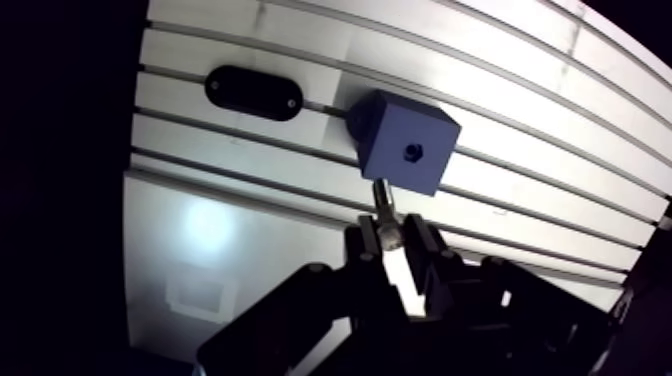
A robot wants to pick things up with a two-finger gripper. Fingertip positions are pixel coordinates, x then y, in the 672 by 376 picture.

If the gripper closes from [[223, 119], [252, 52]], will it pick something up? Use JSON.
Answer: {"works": true}

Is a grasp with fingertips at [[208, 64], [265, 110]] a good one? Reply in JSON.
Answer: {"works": false, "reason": "finger_hits_object"}

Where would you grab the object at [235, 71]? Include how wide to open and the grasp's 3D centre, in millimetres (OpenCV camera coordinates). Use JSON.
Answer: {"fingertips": [[247, 121], [262, 60]], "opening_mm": 66, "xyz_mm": [-69, -104, 384]}

